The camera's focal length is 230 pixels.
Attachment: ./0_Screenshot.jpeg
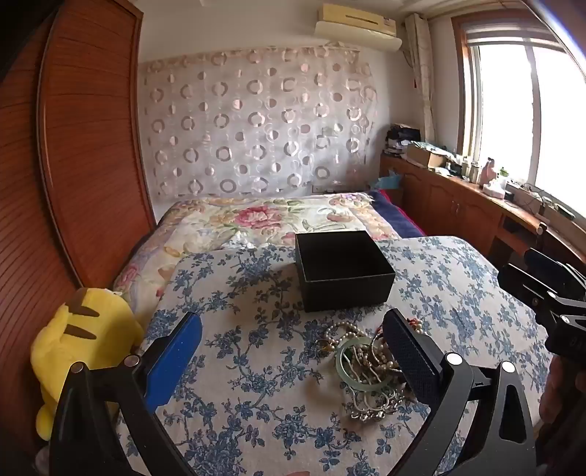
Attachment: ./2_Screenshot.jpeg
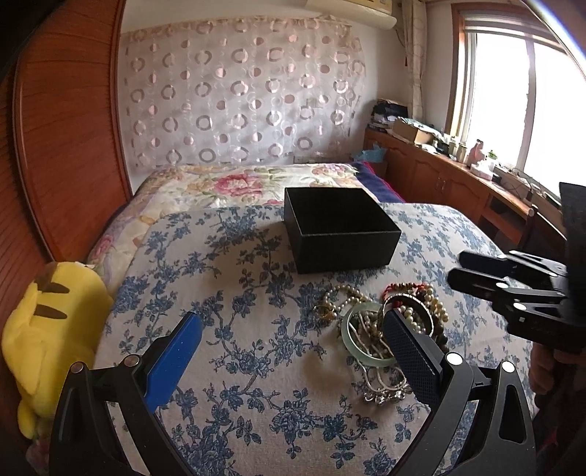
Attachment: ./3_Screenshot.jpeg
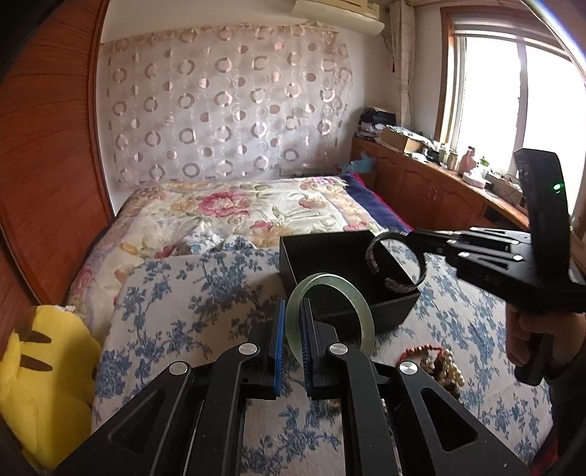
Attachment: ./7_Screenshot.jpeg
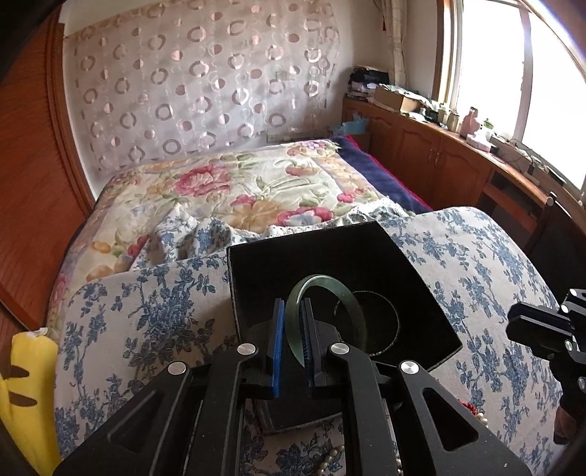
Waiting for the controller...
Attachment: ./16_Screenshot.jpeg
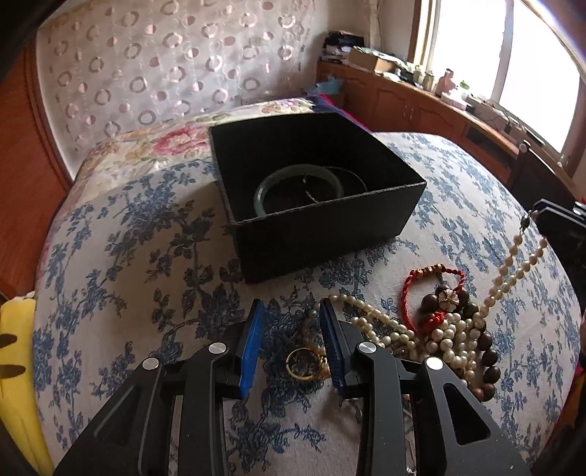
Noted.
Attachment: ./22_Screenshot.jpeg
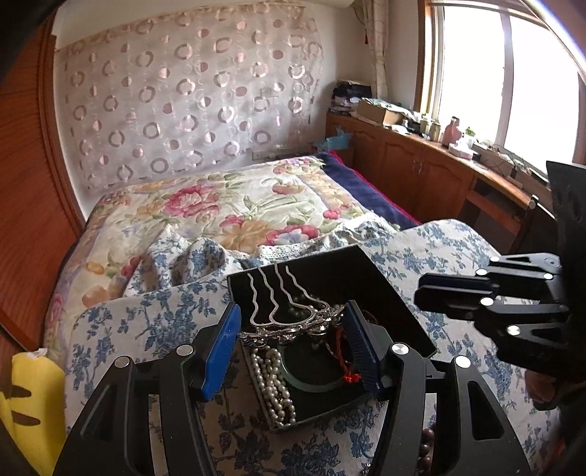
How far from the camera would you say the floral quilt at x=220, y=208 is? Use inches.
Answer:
35.4 inches or so.
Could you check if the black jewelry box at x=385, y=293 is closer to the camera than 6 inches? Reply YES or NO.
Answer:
NO
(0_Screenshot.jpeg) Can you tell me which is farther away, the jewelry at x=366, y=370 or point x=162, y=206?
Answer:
Point x=162, y=206 is further.
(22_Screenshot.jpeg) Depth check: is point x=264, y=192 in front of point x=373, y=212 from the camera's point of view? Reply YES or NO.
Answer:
NO
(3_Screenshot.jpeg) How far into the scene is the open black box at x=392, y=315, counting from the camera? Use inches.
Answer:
8.4 inches or so.
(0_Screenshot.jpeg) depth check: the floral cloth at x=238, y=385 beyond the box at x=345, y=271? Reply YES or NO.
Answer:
NO
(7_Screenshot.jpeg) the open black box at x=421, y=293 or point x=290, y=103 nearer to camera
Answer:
The open black box at x=421, y=293, by the look of it.
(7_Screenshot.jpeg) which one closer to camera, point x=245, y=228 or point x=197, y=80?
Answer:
Looks like point x=245, y=228.
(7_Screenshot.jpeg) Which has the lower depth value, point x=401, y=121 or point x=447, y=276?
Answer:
Looks like point x=447, y=276.
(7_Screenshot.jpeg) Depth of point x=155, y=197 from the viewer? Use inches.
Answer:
33.6 inches from the camera.
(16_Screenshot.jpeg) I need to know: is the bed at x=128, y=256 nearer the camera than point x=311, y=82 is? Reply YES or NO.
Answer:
YES
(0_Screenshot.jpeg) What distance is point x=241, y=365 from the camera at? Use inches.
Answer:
Roughly 9.2 inches.
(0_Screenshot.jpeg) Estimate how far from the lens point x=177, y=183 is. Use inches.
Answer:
The depth is 77.7 inches.
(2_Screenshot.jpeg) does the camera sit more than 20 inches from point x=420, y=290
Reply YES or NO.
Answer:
NO
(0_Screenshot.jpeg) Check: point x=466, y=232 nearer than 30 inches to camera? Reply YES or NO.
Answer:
NO
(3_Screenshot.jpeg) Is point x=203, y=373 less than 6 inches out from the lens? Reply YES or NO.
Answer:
YES
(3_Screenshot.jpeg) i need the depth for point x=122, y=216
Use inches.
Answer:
Somewhere near 35.4 inches.
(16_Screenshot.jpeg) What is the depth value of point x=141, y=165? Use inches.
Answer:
That's 29.0 inches.
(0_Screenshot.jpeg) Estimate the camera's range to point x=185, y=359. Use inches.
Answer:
It's 3.3 inches away.
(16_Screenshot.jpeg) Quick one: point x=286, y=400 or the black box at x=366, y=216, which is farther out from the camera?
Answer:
The black box at x=366, y=216 lies farther out.
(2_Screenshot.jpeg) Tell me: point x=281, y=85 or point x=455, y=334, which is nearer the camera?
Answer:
The closer one is point x=455, y=334.
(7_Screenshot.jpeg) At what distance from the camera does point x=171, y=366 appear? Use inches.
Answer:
Approximately 2.6 inches.
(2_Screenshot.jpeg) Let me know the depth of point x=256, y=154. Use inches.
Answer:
About 79.4 inches.
